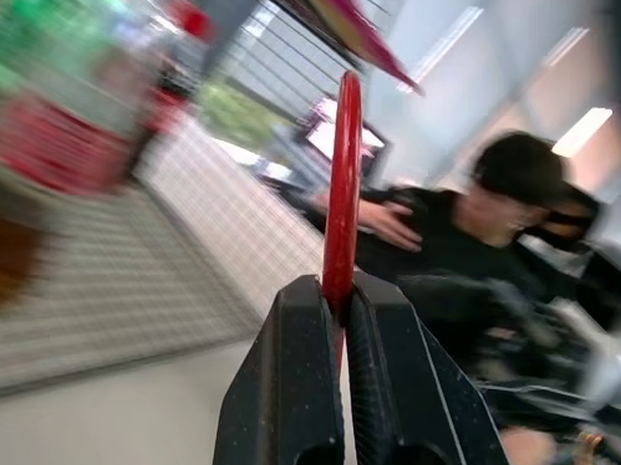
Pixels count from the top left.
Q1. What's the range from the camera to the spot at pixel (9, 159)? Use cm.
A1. About 18.0 centimeters

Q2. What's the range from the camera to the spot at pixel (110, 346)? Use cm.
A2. About 25.9 centimeters

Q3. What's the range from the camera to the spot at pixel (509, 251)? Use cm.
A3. About 103.3 centimeters

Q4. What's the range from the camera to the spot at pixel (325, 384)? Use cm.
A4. About 6.4 centimeters

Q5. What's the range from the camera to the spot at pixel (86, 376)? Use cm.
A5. About 23.2 centimeters

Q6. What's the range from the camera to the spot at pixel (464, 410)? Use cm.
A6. About 6.5 centimeters

